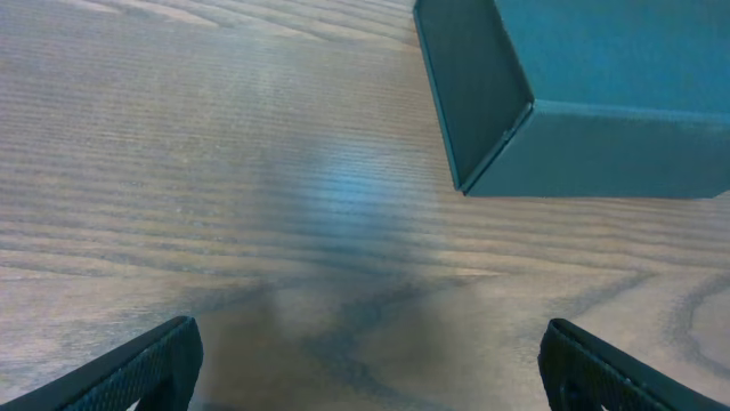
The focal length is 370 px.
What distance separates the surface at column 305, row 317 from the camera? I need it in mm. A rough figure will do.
178
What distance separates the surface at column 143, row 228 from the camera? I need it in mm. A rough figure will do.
181
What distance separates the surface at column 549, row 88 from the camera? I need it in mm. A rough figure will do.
169
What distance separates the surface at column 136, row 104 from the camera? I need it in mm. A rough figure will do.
214
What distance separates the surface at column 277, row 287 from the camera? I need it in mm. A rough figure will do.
182
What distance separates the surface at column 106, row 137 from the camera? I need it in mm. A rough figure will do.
200
